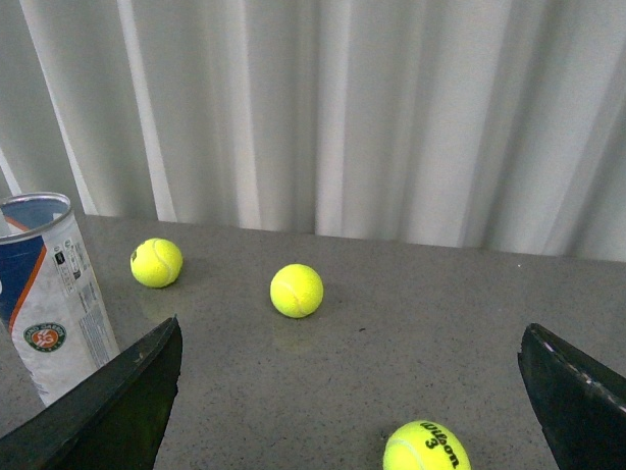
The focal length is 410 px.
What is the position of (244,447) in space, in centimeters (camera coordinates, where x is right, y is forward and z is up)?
(-6.3, 36.7, -19.5)

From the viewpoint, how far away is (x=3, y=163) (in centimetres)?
68.9

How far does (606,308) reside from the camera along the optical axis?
559mm

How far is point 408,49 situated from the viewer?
1.860 feet

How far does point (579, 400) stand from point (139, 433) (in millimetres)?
88

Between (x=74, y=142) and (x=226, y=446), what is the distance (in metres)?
0.548

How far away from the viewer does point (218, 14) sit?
0.566 meters

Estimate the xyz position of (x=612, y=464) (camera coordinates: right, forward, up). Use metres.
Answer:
(0.054, 0.072, -0.041)

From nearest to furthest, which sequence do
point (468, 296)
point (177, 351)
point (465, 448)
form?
point (177, 351) → point (465, 448) → point (468, 296)

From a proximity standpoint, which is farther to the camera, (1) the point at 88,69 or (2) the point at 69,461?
(1) the point at 88,69

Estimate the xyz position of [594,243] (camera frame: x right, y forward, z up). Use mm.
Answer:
(478, 684, -14)

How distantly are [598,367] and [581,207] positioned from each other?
0.686 metres

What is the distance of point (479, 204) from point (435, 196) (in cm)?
7.9

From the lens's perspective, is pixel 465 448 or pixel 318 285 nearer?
pixel 465 448

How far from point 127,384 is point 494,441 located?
0.401 meters

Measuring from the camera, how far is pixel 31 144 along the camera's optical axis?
0.694m

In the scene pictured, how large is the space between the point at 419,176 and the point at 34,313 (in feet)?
1.777

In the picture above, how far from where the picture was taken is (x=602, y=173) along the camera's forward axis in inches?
24.67

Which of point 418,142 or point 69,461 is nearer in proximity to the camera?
point 69,461

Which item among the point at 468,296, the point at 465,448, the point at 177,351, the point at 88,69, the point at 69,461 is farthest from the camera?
the point at 88,69

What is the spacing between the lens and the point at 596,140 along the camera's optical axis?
58.4 centimetres

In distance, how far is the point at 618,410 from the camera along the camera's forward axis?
0.070 metres

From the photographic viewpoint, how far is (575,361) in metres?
0.082
